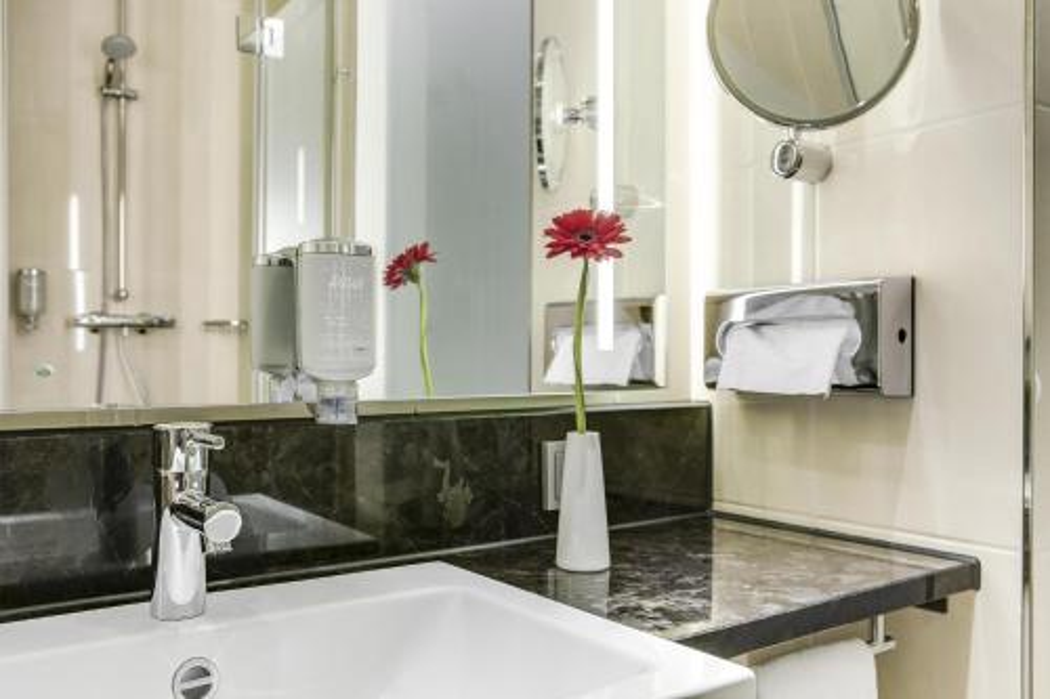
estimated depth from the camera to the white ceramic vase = 132 centimetres
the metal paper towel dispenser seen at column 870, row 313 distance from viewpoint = 139 centimetres
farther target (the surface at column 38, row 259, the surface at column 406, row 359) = The surface at column 406, row 359
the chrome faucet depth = 113 centimetres
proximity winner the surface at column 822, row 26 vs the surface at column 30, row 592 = The surface at column 30, row 592
